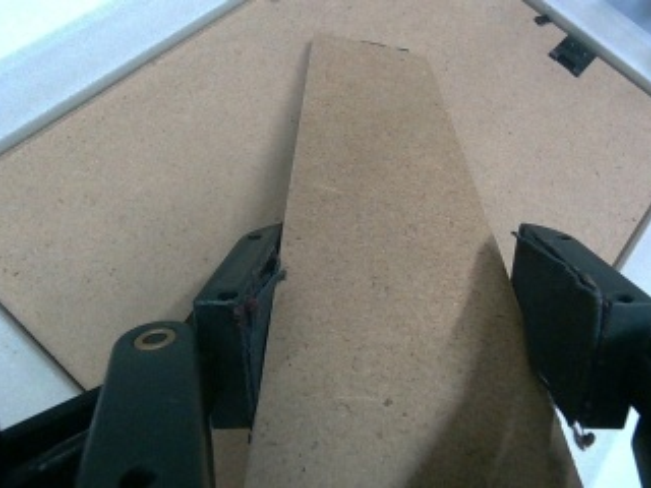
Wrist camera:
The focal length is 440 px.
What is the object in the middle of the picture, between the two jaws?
a brown fiberboard strip

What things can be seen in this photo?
black gripper jaws, brown boards, pale frame edges

is the camera less than 0.4 m away from the surface at (x=98, y=202)
Return a boolean.
true

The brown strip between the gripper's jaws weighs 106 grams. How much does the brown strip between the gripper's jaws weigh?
It weighs 106 grams.

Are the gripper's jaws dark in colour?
Yes, they are.

Using depth, how far is the point at (x=389, y=253) from the surface at (x=98, y=202)? Answer in metres.
approx. 0.107 m

